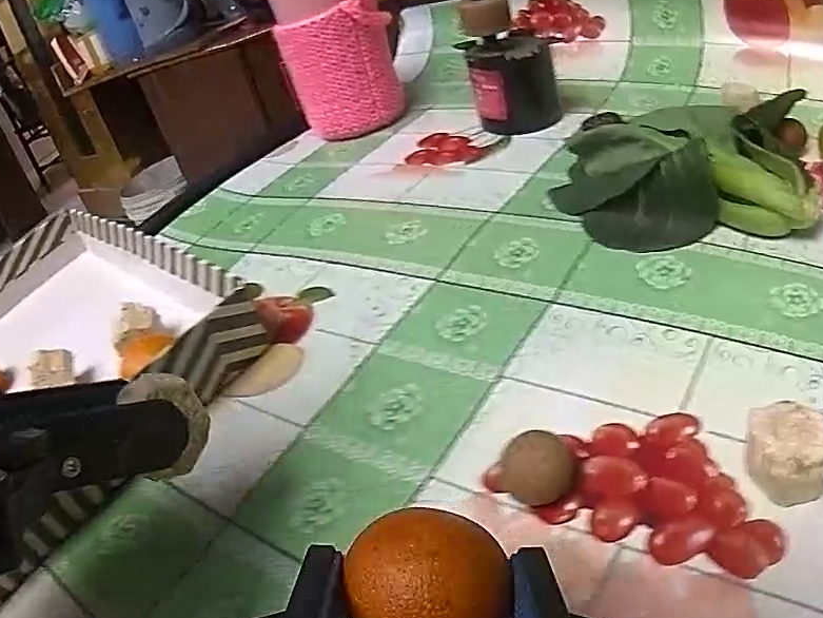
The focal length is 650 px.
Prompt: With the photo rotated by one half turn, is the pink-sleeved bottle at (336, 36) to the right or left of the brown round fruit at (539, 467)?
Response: Right

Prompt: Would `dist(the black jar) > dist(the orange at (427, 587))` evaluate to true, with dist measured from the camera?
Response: Yes

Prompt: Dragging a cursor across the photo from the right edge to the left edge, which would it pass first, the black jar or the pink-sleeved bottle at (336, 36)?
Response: The black jar

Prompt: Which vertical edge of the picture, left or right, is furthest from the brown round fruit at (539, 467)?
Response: Left

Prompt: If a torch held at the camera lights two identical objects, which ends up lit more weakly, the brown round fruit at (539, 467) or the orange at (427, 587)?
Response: The brown round fruit

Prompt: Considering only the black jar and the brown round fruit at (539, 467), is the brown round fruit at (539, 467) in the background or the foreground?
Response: The foreground

